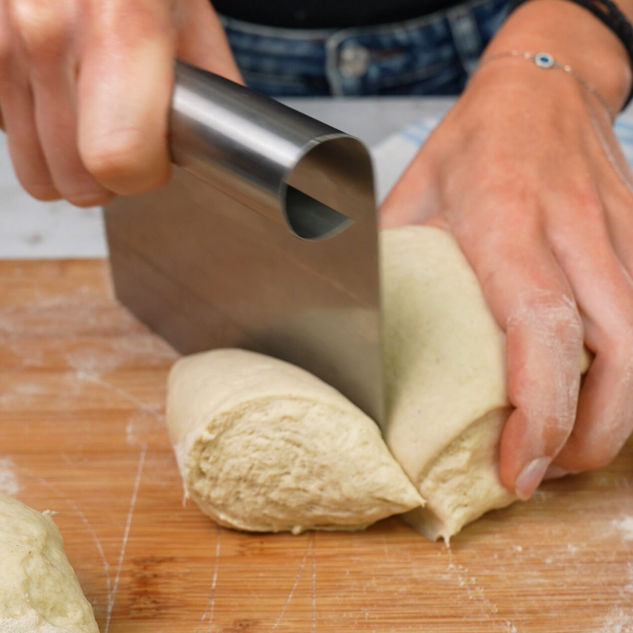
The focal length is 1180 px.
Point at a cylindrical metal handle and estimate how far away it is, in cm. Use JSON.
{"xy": [265, 153], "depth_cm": 30.1}
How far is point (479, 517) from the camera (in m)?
0.379
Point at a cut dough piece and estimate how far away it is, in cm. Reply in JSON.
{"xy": [441, 378], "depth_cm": 36.6}
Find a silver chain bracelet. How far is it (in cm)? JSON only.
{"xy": [551, 64], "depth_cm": 43.4}
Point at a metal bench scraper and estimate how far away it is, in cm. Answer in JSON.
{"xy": [256, 239], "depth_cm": 38.5}
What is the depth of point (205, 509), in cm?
37.3
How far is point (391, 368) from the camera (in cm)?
37.7
